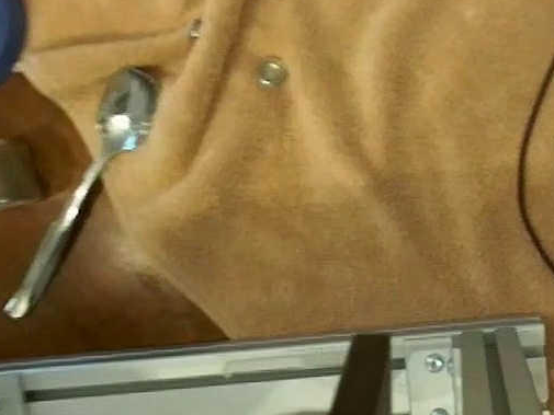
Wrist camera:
From this vantage point, how far off is the spot at x=154, y=175? No need to be exact.
62 centimetres

Range to the spot at x=191, y=168? No need to be exact.
62 centimetres

At what distance from the camera does the spot at x=124, y=255 appear? No need to be exact.
64 centimetres

The spot at x=124, y=255 and the spot at x=88, y=154: distance? No need to be exact.
8 centimetres

Where along the depth axis is the spot at x=396, y=330, counting from the camera? No need to be exact.
59 centimetres

